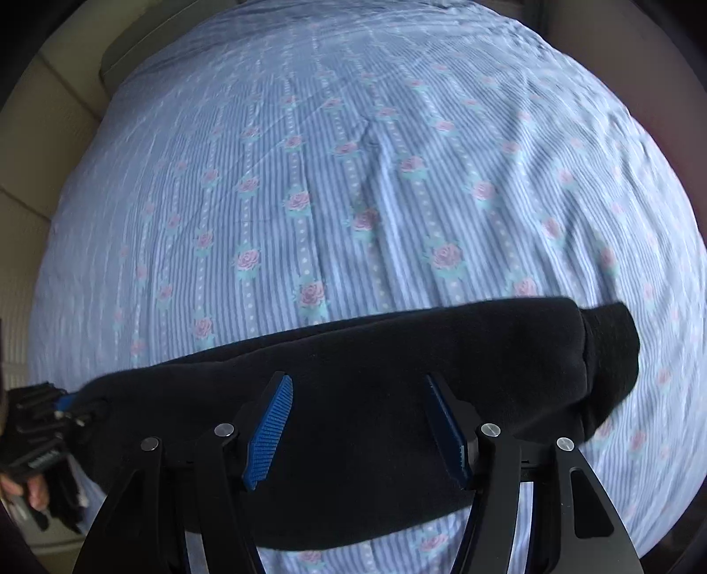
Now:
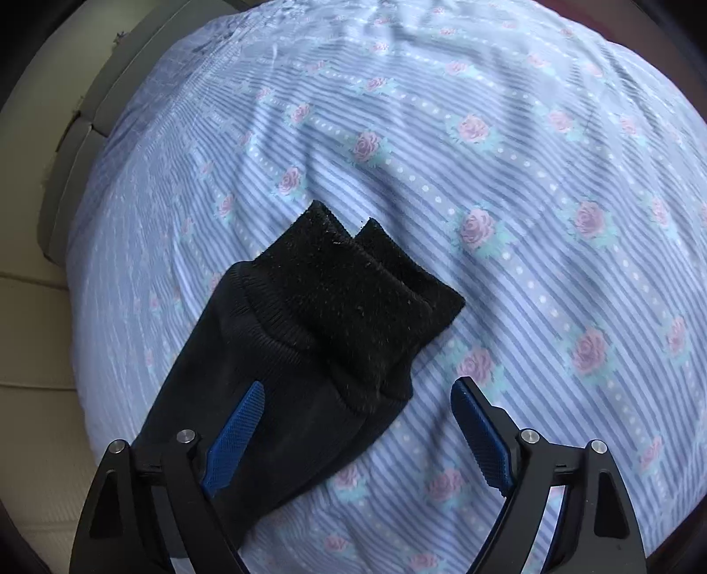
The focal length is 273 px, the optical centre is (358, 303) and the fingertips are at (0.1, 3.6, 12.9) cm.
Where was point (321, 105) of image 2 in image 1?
[582, 188]
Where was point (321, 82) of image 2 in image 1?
[581, 165]
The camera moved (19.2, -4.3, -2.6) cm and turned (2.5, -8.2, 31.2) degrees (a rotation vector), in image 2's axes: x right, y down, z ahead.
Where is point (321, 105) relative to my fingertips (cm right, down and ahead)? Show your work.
In image 1: (582, 188)
Lens distortion: too large to triangulate
Depth ≈ 18.7 cm
Right of the camera ≈ -3.2 cm
Down from the camera ≈ -17.0 cm
From the fingertips = (right, down, depth) - fingertips = (-3.2, -17.0, 18.7) - (0.1, 3.6, 12.9) = (-3.3, -20.6, 5.8) cm
Between the fingers? no
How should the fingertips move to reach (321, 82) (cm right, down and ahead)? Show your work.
In image 1: (581, 165)
Lens distortion: too large to triangulate
Depth ≈ 19.5 cm
Right of the camera ≈ -3.6 cm
Down from the camera ≈ -21.1 cm
From the fingertips = (right, down, depth) - fingertips = (-3.6, -21.1, 19.5) - (0.1, 3.6, 12.9) = (-3.7, -24.7, 6.6) cm
Between the fingers? no
